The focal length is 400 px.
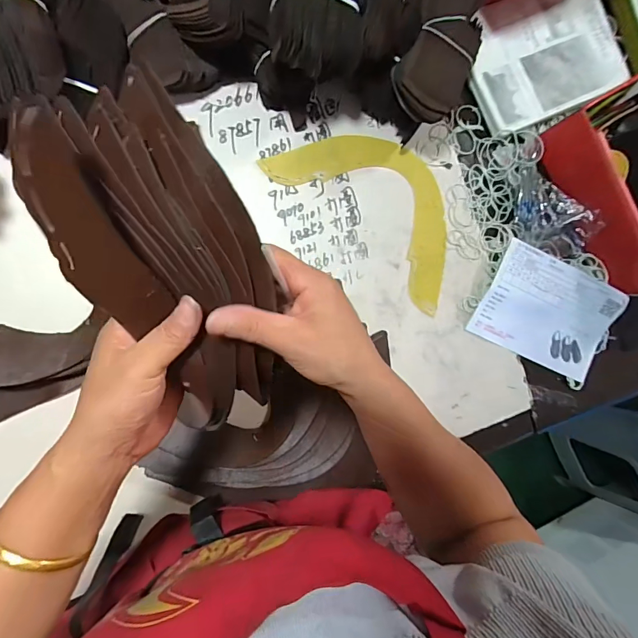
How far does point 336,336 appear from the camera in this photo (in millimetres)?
263

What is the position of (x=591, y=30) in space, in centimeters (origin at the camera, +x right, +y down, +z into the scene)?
(41.7, -44.2, 60.9)

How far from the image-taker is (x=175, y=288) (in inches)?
9.73

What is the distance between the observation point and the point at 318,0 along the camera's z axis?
0.416m

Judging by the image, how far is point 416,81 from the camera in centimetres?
46.4

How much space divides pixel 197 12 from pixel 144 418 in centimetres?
44.7

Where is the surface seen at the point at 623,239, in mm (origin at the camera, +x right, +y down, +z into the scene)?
(426, -112, 557)

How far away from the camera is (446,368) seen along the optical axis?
0.579m

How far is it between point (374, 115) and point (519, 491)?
1506mm

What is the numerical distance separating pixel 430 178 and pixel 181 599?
1.821ft

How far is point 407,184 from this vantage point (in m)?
0.565

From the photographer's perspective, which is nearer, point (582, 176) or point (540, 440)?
point (582, 176)

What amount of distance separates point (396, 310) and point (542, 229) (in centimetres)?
25.6

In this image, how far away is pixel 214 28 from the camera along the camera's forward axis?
0.451m

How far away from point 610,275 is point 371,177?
1.280ft

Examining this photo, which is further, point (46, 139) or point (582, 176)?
point (582, 176)

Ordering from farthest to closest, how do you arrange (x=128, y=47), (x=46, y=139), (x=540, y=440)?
(x=540, y=440) > (x=128, y=47) > (x=46, y=139)

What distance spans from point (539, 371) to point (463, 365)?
127mm

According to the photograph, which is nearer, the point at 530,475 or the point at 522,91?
the point at 522,91

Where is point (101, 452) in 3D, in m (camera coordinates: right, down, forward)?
(-0.134, 0.083, 0.246)

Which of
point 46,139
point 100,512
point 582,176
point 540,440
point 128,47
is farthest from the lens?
point 540,440

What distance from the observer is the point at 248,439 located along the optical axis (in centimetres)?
51.4

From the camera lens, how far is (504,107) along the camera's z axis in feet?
1.875
